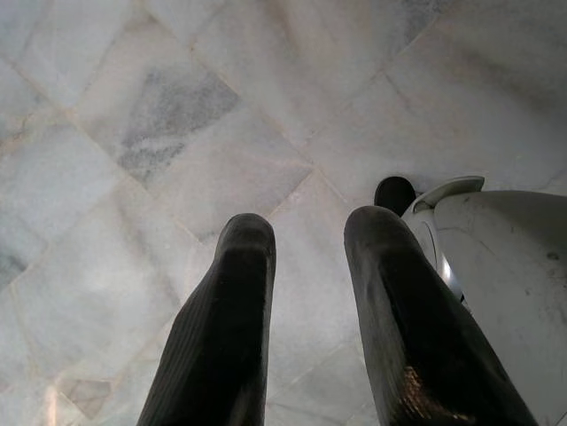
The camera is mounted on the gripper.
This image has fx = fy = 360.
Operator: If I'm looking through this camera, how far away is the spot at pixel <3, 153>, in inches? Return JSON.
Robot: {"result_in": 28}
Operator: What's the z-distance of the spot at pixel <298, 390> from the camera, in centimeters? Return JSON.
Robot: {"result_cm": 67}
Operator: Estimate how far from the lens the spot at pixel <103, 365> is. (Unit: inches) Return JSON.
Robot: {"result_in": 29}
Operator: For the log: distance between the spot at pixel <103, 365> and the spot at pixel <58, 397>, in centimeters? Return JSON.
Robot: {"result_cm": 13}
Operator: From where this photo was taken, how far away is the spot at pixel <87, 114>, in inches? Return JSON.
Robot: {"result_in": 27}
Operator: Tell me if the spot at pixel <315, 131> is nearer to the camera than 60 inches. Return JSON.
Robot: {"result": true}
